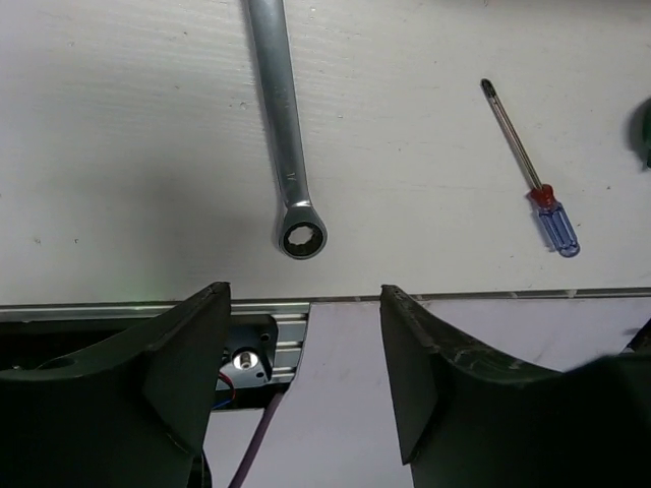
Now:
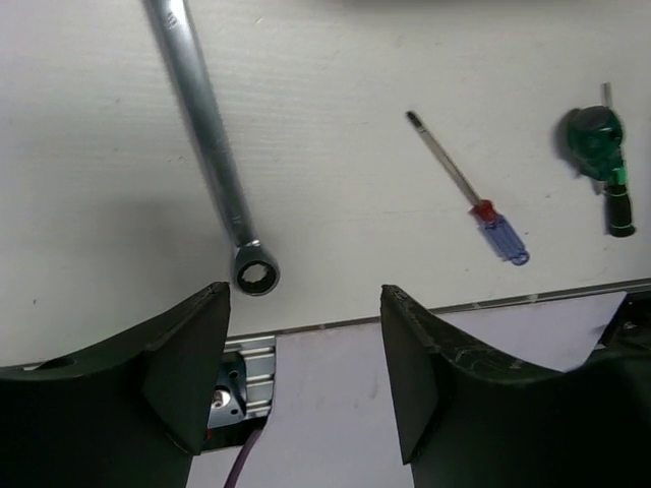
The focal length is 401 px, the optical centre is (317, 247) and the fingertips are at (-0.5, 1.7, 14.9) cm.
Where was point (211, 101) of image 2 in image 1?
[282, 44]
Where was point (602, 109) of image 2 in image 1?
out of view
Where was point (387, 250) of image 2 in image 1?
[435, 226]
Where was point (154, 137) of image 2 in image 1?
[217, 77]
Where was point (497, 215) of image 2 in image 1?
[555, 201]
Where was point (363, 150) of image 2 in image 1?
[430, 117]
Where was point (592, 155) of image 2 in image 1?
out of view
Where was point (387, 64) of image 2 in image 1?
[469, 24]
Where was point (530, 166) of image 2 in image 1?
[596, 153]
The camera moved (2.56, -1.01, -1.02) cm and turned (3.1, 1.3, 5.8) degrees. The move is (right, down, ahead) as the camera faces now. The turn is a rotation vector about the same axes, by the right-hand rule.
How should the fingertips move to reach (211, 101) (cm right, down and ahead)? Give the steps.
Same point in image 1: (282, 44)
Lens distortion: small
Corrected for the turn = (282, 44) rotated by (-3.1, -1.3, -5.8) degrees = (255, 75)
Parallax in x = 255 − 211 = 44 px
Pixels from centre = 255 − 317 = -62 px
Depth = (focal length × move right − pixels from centre × move ahead) ÷ parallax = (401 × 2.56 − (-62) × (-1.02)) ÷ 44 = (1026.56 − 63.24) ÷ 44 = 963.32 ÷ 44 = 21.9 cm
Right of the camera = (x − centre x) × depth ÷ focal length = (211 − 317) × 21.9 ÷ 401 = -5.8 cm
Down from the camera = (y − centre y) × depth ÷ focal length = (101 − 247) × 21.9 ÷ 401 = -8.0 cm
From the fingertips = (right, down, depth) − fingertips = (-5.8, -8.0, 21.9) − (-0.5, 1.7, 14.9) = (-5.3, -9.7, 7.0) cm
Is that point where the fingertips would close? no
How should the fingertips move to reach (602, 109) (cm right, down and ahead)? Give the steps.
Same point in image 1: out of view, so can't triangulate
Estimated depth ≈ 27.7 cm
Right of the camera ≈ 20.0 cm
Down from the camera ≈ -9.7 cm
From the fingertips = (right, down, depth) − fingertips = (20.0, -9.7, 27.7) − (-0.5, 1.7, 14.9) = (20.5, -11.4, 12.8) cm
Is that point where the fingertips would close? no
